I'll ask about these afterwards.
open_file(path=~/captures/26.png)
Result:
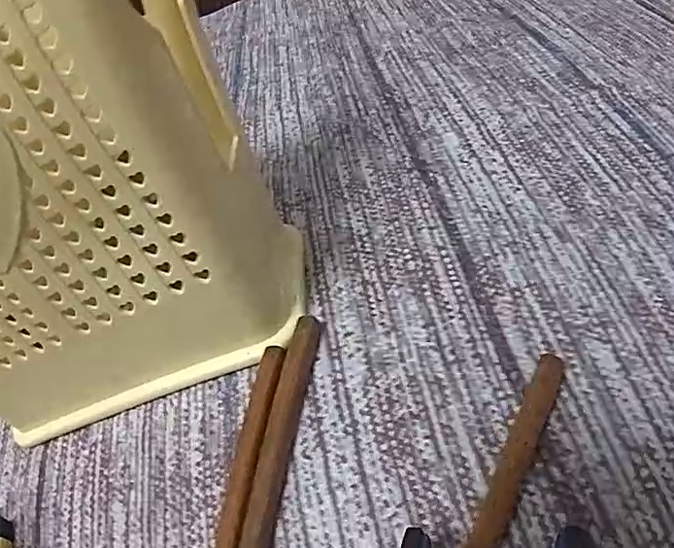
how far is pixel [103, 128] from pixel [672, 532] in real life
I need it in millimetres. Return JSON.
{"result_mm": 157}

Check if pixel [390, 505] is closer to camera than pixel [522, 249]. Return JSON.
{"result": true}

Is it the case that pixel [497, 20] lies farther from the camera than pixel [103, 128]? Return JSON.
{"result": true}

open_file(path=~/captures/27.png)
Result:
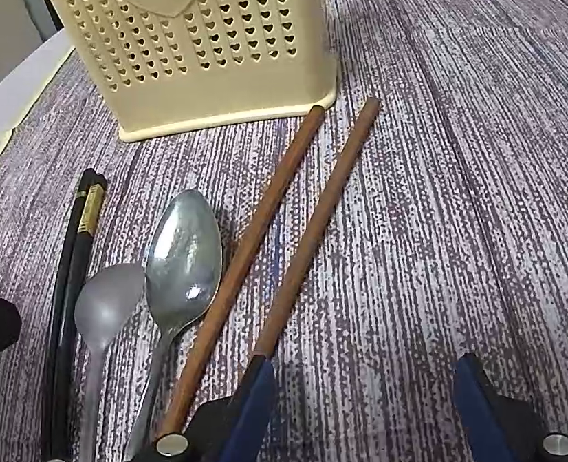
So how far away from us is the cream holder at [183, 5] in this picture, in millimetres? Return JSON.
{"result_mm": 171}

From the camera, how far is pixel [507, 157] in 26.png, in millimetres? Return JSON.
{"result_mm": 216}

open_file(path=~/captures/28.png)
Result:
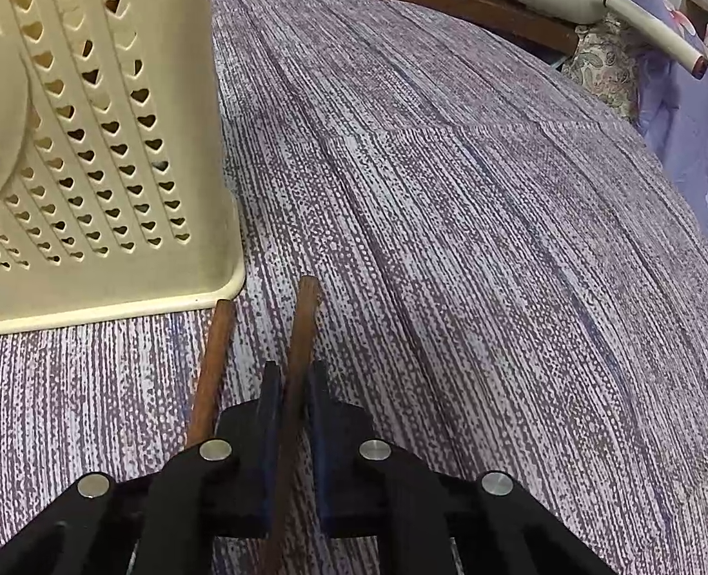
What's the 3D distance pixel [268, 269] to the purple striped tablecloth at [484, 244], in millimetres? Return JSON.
{"result_mm": 96}

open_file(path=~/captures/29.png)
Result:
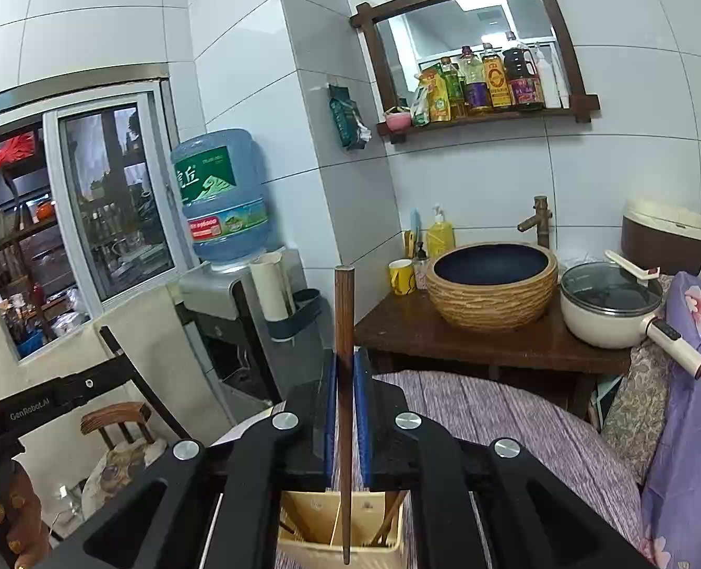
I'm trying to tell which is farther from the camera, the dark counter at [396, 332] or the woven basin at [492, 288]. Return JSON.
{"result": "dark counter"}

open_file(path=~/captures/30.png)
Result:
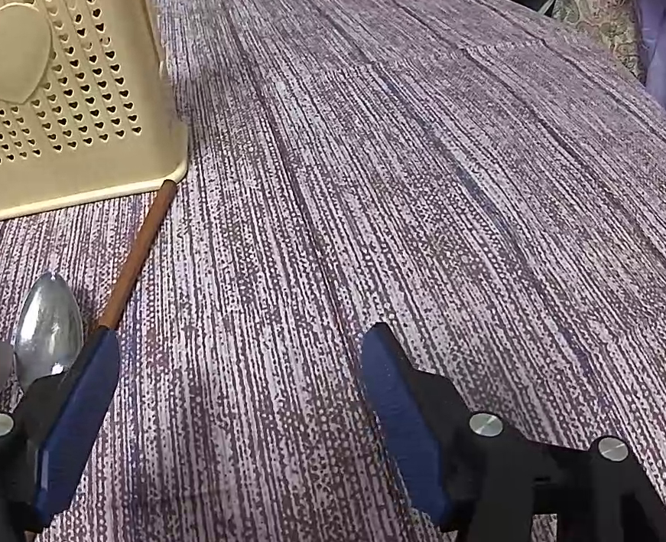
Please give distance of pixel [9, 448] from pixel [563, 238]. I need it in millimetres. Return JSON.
{"result_mm": 219}

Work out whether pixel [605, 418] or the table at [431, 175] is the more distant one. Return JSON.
{"result": "table at [431, 175]"}

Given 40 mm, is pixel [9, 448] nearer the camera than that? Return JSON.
{"result": false}

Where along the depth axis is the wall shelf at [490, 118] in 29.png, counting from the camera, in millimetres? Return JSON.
{"result_mm": 796}

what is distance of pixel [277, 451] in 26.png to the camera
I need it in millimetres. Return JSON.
{"result_mm": 155}

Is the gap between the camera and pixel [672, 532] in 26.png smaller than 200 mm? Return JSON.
{"result": true}

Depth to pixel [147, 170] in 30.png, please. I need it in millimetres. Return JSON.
{"result_mm": 226}

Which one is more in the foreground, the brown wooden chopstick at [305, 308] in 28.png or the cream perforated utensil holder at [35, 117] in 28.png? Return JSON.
{"result": "cream perforated utensil holder"}

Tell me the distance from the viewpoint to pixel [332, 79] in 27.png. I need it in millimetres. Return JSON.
{"result_mm": 223}

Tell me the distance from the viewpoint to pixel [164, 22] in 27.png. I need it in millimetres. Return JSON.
{"result_mm": 181}

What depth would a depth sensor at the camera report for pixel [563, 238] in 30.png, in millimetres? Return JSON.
{"result_mm": 203}

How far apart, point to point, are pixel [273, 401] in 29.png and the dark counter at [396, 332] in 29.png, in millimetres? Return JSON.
{"result_mm": 446}

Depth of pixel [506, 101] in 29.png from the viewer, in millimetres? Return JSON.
{"result_mm": 748}

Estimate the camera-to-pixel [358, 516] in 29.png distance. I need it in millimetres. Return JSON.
{"result_mm": 300}

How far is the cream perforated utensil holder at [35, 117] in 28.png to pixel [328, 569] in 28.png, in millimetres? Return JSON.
{"result_mm": 141}

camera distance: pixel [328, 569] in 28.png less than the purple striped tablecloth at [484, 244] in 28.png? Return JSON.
{"result": true}

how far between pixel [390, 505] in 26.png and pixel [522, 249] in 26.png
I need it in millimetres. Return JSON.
{"result_mm": 89}

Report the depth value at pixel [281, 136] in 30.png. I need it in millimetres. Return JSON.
{"result_mm": 258}

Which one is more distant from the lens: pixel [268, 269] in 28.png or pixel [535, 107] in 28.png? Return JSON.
{"result": "pixel [535, 107] in 28.png"}

